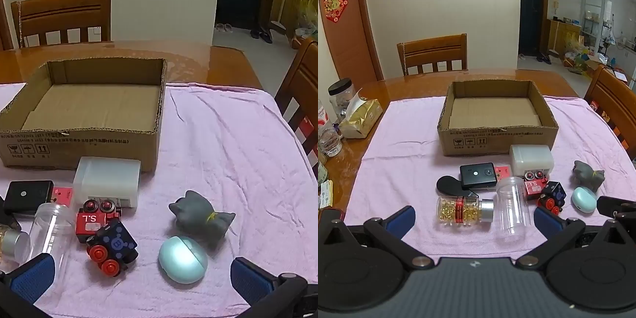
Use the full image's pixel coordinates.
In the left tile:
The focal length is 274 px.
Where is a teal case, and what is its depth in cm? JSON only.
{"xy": [182, 260], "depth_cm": 29.6}
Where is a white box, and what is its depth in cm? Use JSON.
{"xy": [107, 179], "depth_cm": 34.3}
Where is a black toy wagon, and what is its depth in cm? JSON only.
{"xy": [112, 249], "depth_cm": 28.8}
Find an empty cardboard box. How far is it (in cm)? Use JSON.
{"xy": [76, 153], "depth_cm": 37.7}
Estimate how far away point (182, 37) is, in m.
2.020
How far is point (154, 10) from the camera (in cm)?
184.0
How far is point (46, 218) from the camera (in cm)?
30.3
